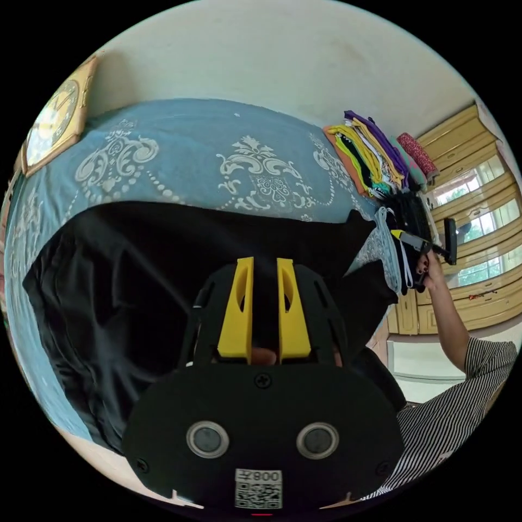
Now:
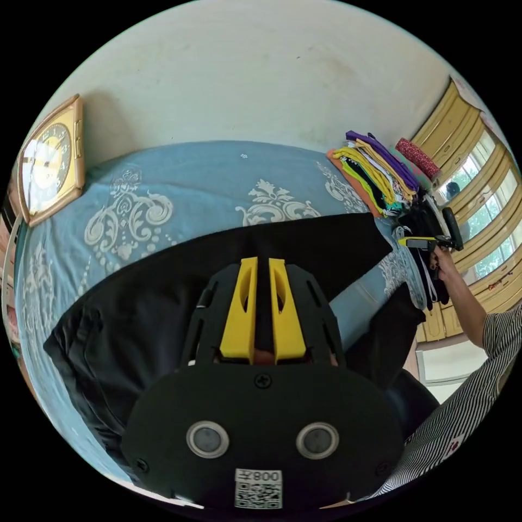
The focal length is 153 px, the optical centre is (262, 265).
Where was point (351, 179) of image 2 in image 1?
[342, 155]
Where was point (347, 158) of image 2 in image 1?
[342, 135]
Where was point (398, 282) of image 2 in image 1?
[372, 257]
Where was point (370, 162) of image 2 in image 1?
[363, 141]
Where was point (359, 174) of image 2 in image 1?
[350, 151]
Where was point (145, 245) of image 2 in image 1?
[128, 179]
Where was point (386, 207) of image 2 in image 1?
[372, 186]
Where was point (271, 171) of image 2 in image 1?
[259, 131]
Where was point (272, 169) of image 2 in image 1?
[262, 129]
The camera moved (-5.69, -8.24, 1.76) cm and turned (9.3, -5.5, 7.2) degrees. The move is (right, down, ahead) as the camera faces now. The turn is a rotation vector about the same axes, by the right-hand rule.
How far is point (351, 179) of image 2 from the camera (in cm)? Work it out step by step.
In image 1: (342, 155)
Lens distortion: too large to triangulate
Depth by eye ≈ 70.8 cm
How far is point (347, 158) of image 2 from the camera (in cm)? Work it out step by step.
In image 1: (342, 135)
Lens distortion: too large to triangulate
Depth by eye ≈ 67.6 cm
